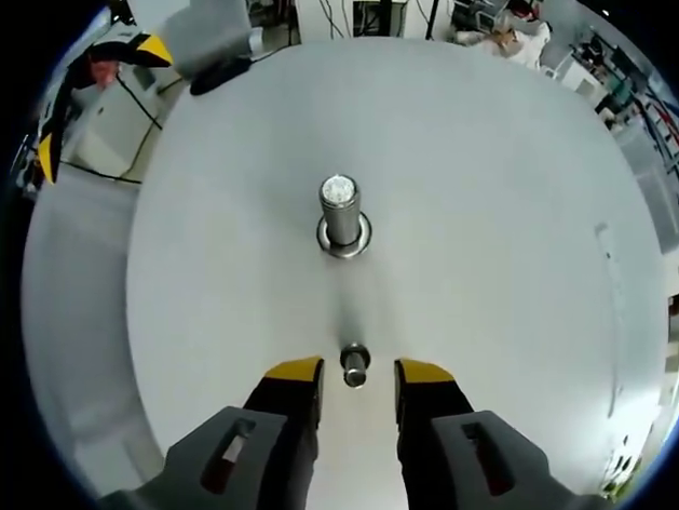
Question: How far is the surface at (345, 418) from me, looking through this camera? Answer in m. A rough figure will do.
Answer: Its depth is about 0.13 m.

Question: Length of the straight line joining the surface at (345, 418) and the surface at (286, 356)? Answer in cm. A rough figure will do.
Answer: Roughly 6 cm.

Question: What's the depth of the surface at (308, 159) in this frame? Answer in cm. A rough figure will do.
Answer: The surface at (308, 159) sits about 19 cm away.

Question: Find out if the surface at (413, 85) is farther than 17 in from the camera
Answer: no

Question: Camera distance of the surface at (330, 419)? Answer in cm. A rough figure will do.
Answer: Close to 13 cm.

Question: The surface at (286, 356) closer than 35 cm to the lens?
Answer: yes

